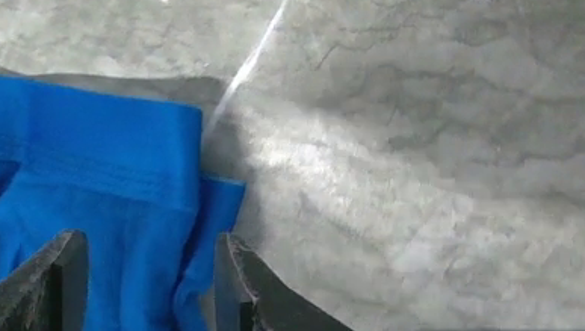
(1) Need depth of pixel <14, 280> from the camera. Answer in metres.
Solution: 0.106 m
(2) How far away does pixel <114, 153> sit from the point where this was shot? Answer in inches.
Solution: 7.9 in
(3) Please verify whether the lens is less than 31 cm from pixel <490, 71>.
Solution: Yes
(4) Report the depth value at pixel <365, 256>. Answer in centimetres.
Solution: 19.3 cm
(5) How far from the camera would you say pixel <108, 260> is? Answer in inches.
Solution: 8.1 in
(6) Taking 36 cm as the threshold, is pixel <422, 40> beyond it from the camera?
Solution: No
